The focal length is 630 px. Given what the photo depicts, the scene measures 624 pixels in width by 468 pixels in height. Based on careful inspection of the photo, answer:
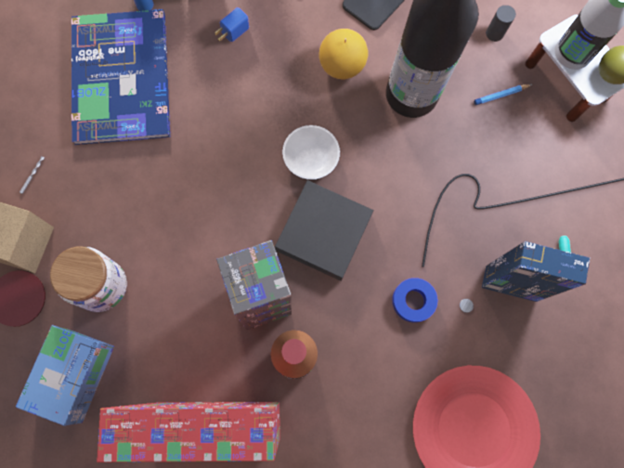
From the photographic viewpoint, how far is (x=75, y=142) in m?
1.01

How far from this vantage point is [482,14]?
1088 millimetres

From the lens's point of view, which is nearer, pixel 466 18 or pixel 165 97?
pixel 466 18

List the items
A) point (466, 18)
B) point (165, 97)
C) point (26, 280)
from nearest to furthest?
point (466, 18) < point (26, 280) < point (165, 97)

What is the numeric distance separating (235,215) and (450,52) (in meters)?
0.40

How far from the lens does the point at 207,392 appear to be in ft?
3.04

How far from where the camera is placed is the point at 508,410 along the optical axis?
92.6 centimetres

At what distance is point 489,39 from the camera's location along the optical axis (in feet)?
3.53

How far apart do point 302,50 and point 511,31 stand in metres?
0.36

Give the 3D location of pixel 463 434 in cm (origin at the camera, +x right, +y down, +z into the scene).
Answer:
(21.9, 28.9, 91.9)

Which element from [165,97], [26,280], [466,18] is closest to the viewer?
[466,18]

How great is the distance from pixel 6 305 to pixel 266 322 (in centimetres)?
39.7

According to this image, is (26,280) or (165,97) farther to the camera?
(165,97)

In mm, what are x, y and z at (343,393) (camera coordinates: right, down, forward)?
(45, 235, 931)

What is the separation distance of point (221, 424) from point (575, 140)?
2.413 feet

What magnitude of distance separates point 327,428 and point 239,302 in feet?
0.93

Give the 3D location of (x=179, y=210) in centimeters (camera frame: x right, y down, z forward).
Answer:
(-20.9, -3.7, 99.0)

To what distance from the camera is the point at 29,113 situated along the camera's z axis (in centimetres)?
102.2

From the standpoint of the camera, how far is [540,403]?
36.85 inches

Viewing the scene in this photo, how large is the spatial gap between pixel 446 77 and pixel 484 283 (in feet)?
1.02

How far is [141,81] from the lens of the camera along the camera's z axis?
40.36 inches

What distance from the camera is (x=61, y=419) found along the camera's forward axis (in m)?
0.84
